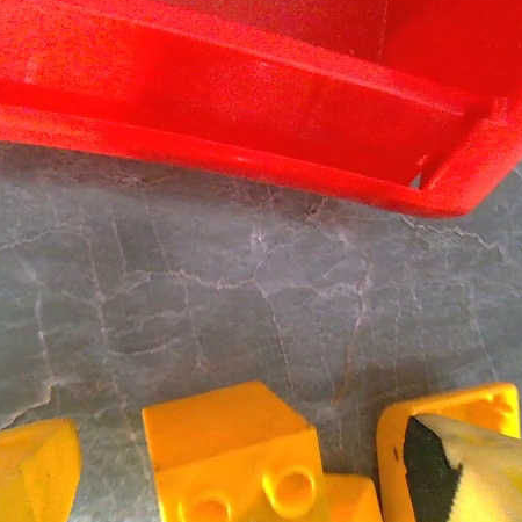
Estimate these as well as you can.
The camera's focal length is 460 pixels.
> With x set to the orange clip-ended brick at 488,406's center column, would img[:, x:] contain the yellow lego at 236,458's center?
no
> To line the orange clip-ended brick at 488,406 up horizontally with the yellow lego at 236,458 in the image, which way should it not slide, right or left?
right
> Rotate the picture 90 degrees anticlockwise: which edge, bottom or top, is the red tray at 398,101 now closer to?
top
